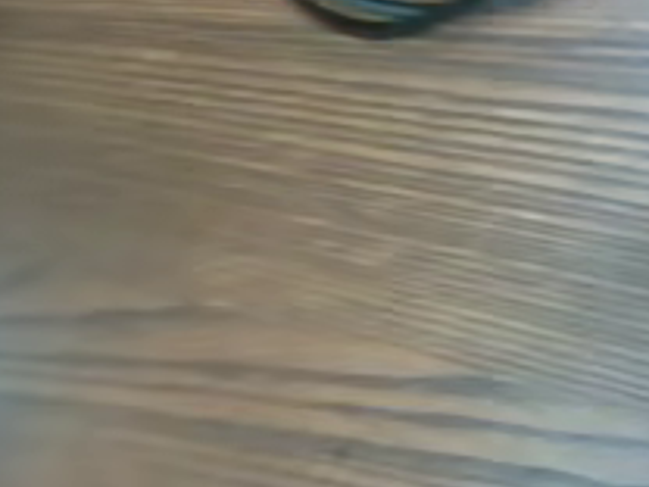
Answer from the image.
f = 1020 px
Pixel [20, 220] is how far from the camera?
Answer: about 14.9 inches
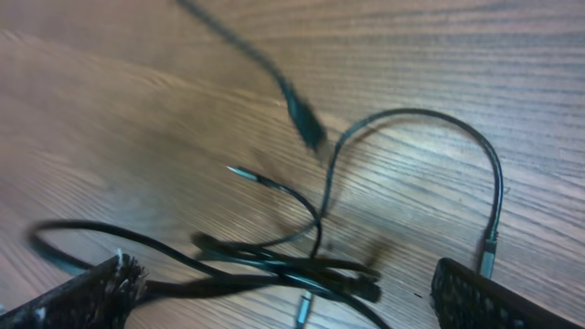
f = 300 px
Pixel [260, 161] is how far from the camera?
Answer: about 12.0 inches
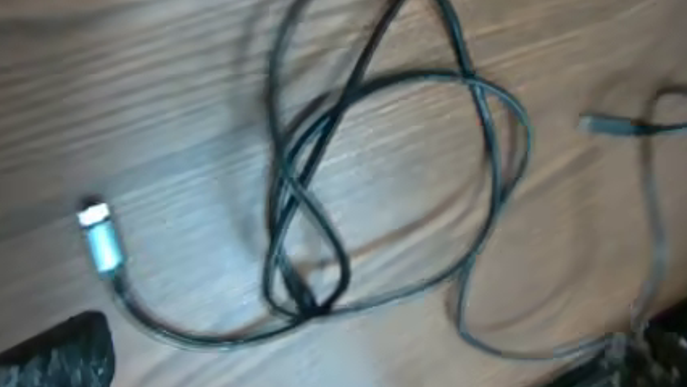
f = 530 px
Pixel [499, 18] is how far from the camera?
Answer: about 9.5 inches
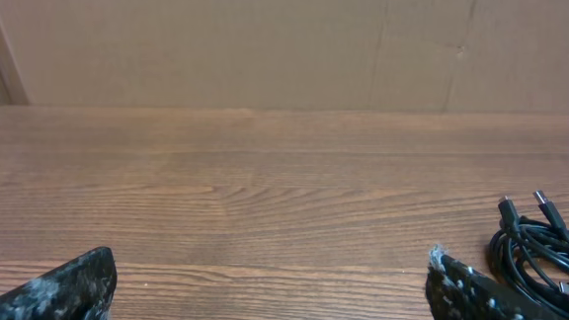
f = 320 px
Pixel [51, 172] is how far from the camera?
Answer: about 16.7 inches
